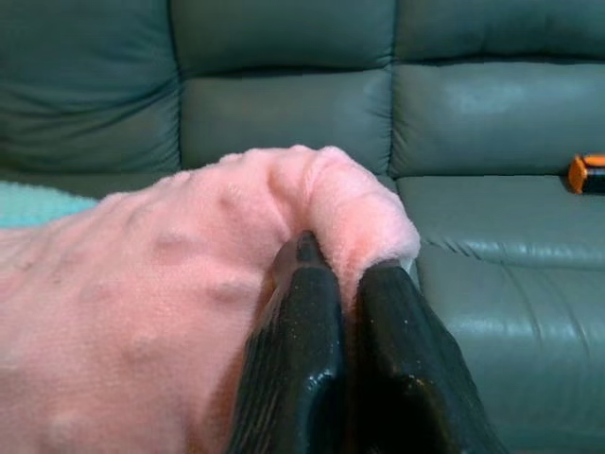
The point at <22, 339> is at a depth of 89 millimeters.
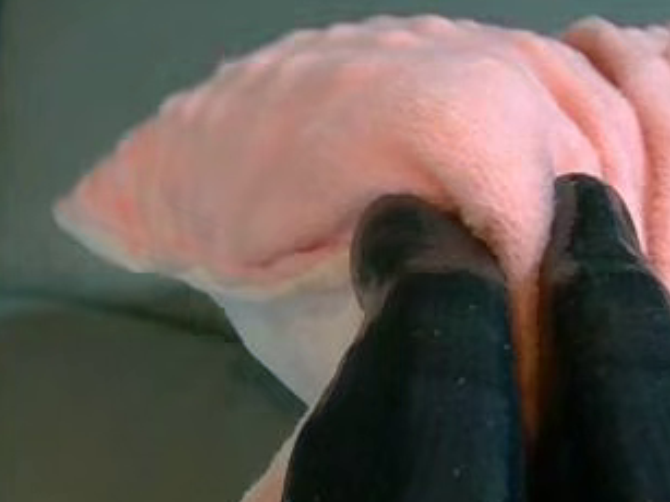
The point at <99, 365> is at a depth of 404 millimeters.
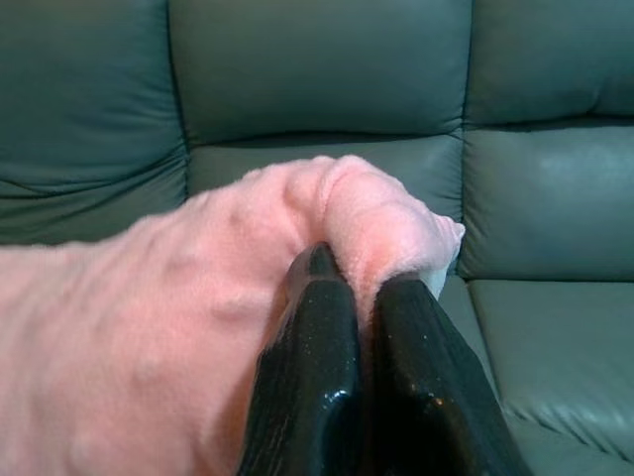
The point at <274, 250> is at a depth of 110 millimeters.
